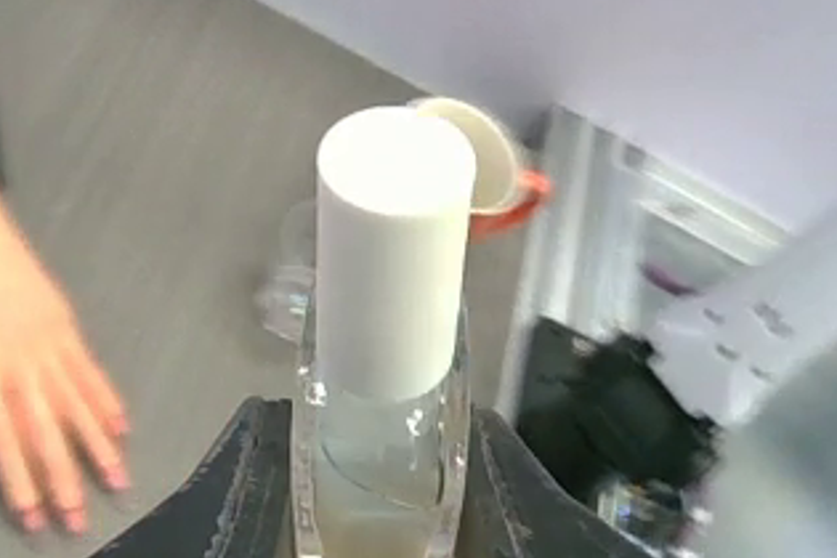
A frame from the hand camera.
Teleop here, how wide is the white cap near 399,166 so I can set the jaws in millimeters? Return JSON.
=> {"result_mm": 14}
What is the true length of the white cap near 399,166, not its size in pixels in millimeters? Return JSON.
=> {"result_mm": 31}
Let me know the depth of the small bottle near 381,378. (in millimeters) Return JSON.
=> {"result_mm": 111}
